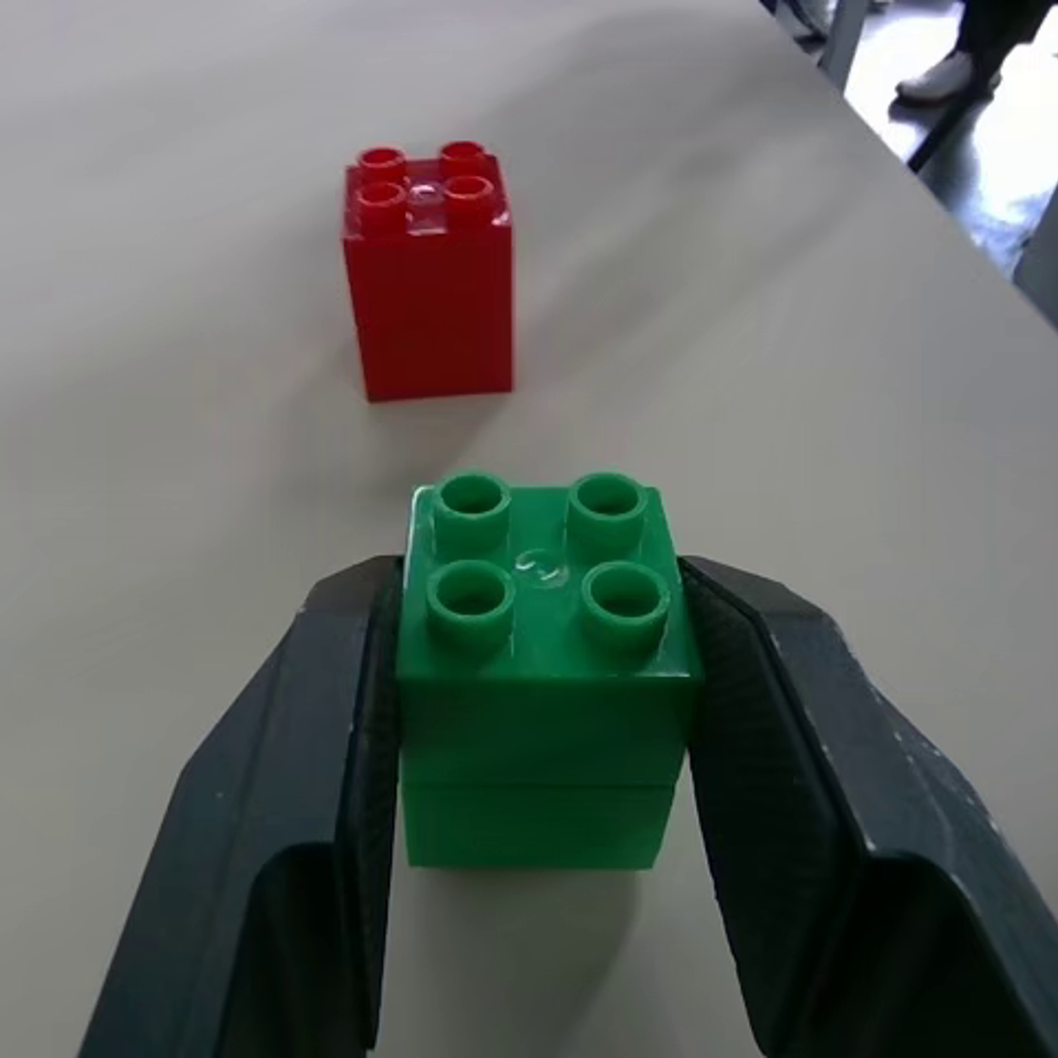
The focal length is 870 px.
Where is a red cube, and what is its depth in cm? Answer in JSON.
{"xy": [428, 230], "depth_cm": 16.7}
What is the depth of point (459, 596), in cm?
9.3
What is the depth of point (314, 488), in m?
0.172
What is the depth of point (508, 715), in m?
0.090
